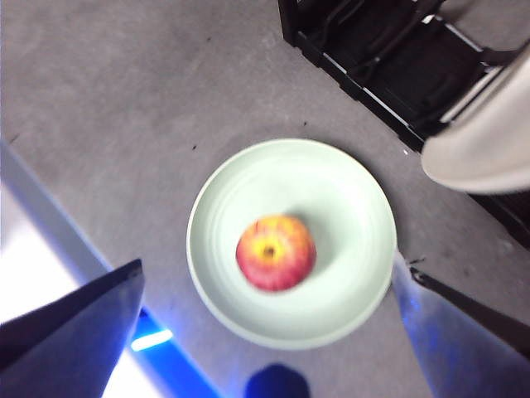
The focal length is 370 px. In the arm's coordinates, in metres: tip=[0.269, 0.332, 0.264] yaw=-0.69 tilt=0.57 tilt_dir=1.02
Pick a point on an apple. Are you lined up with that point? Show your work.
Apple: at (277, 254)
Spot straight below the gripper: (288, 271)
Error right in the image ≈ -0.009 m
Error up in the image ≈ 0.014 m
Image right, in the arm's axes = (cos(yaw), sin(yaw)) = (cos(-0.69), sin(-0.69)) = (0.771, -0.637)
Image up, in the arm's axes = (-sin(yaw), cos(yaw)) = (0.637, 0.771)
Move = error right · image right + error up · image up = -0.009 · (0.771, -0.637) + 0.014 · (0.637, 0.771) = (0.002, 0.017) m
Goal = tip + move = (0.269, 0.332) + (0.002, 0.017) = (0.271, 0.349) m
Distance to move = √(0.002² + 0.017²) = 0.017 m
Lined up (within 0.02 m)? 0.017 < 0.02, so yes
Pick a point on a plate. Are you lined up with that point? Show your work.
Plate: at (348, 207)
Spot straight below the gripper: (288, 271)
Error right in the image ≈ 0.057 m
Error up in the image ≈ 0.064 m
Image right, in the arm's axes = (cos(yaw), sin(yaw)) = (cos(-0.69), sin(-0.69)) = (0.771, -0.637)
Image up, in the arm's axes = (-sin(yaw), cos(yaw)) = (0.637, 0.771)
Move = error right · image right + error up · image up = 0.057 · (0.771, -0.637) + 0.064 · (0.637, 0.771) = (0.085, 0.013) m
Goal = tip + move = (0.269, 0.332) + (0.085, 0.013) = (0.354, 0.345) m
Distance to move = √(0.085² + 0.013²) = 0.086 m
Lined up (within 0.02 m)? 0.086 ≥ 0.02, so no
